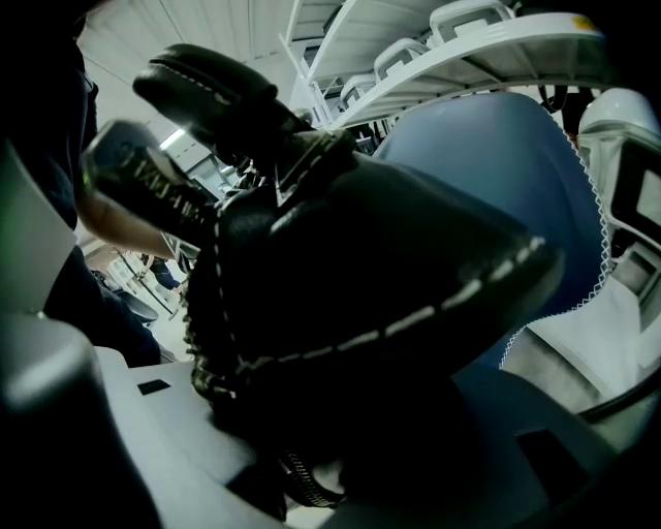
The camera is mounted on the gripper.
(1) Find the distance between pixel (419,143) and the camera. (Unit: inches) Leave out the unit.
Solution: 8.6
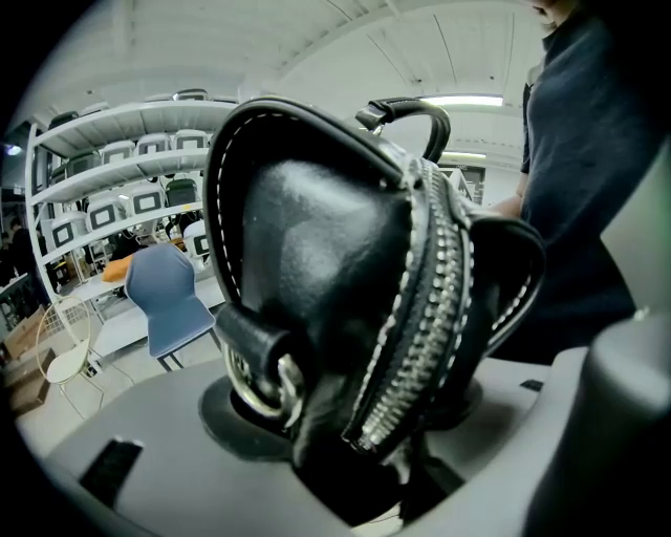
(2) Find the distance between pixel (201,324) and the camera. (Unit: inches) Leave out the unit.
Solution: 26.7
